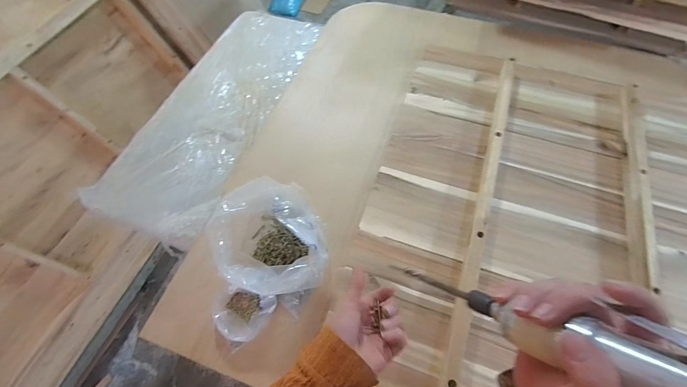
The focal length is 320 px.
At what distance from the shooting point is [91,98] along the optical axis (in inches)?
43.64

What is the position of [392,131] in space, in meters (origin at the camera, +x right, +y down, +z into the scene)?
(0.114, -0.146, 0.750)

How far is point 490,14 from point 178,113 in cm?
99.7

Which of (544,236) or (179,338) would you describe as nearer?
(179,338)

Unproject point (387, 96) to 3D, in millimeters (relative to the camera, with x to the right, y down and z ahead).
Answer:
(108, -241, 797)

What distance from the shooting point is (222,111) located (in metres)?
0.881

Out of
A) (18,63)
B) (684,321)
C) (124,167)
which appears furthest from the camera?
(18,63)

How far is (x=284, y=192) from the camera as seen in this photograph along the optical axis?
537 mm

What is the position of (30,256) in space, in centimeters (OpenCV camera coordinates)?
(-100.3, 20.2, 102.9)

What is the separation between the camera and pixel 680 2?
79.5cm

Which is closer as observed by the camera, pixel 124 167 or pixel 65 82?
pixel 124 167

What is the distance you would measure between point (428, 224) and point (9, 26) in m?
1.301

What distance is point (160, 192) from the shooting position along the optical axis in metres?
0.750

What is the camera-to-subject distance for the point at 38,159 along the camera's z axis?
1.045 metres

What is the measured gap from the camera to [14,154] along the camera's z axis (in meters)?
1.004

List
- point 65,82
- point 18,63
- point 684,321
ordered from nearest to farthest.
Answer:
1. point 684,321
2. point 18,63
3. point 65,82

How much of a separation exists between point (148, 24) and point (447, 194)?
1.308 m

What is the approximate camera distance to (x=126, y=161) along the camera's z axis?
2.631 ft

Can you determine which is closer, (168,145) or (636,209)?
(636,209)

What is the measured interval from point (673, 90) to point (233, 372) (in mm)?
1097

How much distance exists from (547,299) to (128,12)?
153.1 cm

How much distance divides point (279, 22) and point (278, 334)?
966mm

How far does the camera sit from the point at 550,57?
0.849m
